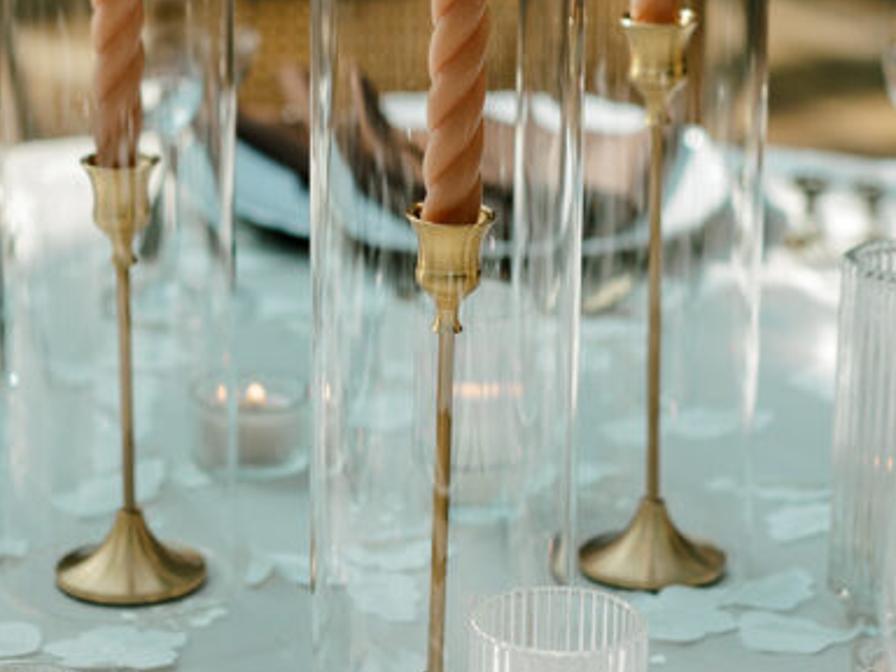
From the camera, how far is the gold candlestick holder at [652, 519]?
164.0 centimeters

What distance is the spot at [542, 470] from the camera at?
148.6 centimeters

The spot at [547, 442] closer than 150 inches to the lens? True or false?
True

